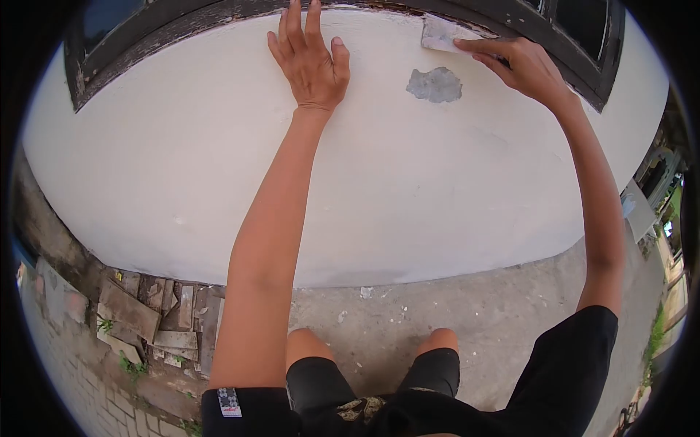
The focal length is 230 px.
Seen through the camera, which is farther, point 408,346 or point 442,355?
point 408,346

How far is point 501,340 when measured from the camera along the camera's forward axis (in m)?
0.728

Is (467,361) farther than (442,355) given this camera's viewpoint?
Yes

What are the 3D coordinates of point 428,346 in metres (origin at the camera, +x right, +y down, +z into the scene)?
(0.229, 0.403, 0.603)

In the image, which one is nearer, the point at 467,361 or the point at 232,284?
the point at 232,284

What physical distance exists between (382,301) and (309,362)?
408mm

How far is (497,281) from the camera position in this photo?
910 mm

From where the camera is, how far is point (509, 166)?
40.8cm

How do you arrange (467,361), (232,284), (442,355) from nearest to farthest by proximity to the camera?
(232,284) → (442,355) → (467,361)

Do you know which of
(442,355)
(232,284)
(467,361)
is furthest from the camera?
(467,361)

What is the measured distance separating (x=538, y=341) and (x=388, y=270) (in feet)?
1.858

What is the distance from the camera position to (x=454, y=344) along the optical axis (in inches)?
23.14

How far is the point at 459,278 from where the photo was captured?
0.919 m

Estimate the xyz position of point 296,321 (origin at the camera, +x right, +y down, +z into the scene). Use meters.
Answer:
(-0.231, 0.398, 0.788)

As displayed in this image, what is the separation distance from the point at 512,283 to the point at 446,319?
1.369 feet

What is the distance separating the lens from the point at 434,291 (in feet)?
2.930

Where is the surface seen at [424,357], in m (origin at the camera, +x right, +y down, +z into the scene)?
(0.211, 0.423, 0.571)

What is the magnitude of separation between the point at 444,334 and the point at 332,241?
479 millimetres

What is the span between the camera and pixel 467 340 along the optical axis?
750 mm

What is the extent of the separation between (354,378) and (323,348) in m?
0.217

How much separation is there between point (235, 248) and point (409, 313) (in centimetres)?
79.2

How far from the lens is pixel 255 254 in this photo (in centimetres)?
19.8

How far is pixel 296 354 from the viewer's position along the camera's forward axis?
1.787ft
